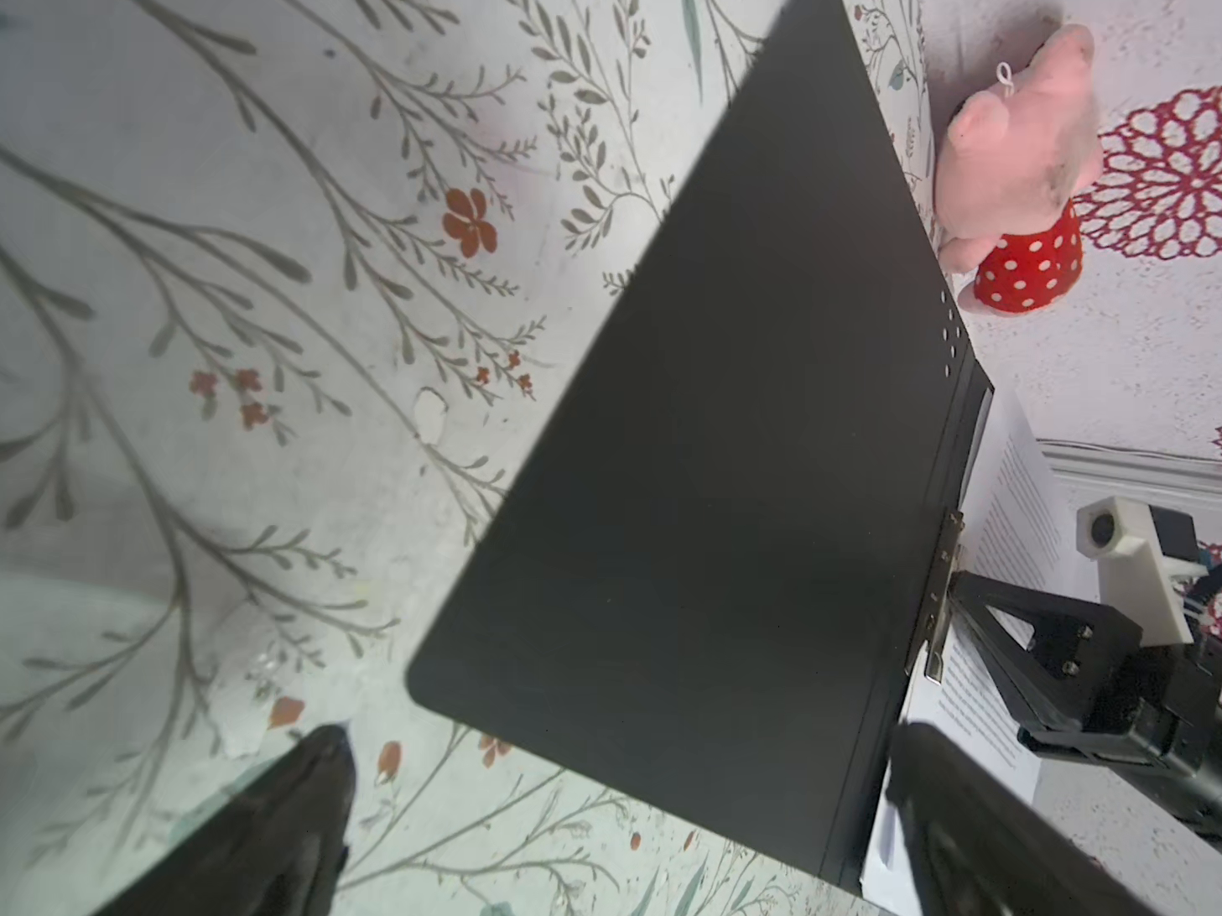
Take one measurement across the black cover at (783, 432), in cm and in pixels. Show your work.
Real span ≈ 35.8 cm
Edges: (627, 792), (898, 168)
Apparent span = √((898 − 627)² + (792 − 168)²) = 680 px
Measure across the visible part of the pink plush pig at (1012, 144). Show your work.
Real span ≈ 10.6 cm
Edges: (974, 95), (1063, 211)
Apparent span = √((1063 − 974)² + (211 − 95)²) = 146 px
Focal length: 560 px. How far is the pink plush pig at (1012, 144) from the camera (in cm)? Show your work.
Distance = focal length × real span / apparent span = 560 × 10.6 / 146 = 40.7 cm
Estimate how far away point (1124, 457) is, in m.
0.770
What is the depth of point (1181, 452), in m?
0.732
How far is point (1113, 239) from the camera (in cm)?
51.2
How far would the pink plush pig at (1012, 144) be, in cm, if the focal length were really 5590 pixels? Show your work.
Distance = focal length × real span / apparent span = 5590 × 10.6 / 146 = 405.8 cm
